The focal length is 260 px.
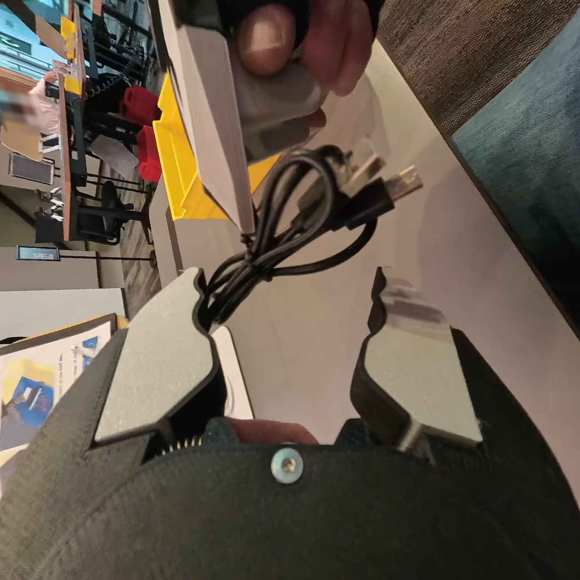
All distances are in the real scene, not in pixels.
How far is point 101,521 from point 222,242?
0.481 m

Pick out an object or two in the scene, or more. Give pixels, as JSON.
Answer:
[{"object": "bundled black usb cable", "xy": [281, 244]}]

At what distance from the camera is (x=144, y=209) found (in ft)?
9.472

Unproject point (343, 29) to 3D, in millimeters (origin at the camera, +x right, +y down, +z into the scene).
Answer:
(26, -129, 125)

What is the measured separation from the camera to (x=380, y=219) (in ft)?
0.833

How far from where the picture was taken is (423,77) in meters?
0.852

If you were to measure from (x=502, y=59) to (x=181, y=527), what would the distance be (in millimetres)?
1119

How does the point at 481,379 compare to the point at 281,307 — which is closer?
the point at 481,379

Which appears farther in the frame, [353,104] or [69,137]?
[69,137]

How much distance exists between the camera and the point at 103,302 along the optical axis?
4.305m

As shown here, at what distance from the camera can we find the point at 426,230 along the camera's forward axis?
223 mm

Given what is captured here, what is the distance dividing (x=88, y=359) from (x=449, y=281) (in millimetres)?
490

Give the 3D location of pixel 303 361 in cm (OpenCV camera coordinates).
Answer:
(1.8, 9.4, 34.3)

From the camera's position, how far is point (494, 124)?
0.235 m

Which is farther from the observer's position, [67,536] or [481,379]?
[481,379]

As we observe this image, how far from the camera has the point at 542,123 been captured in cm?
20.2

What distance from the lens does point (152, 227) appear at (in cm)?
83.9

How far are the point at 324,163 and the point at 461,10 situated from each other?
1176mm
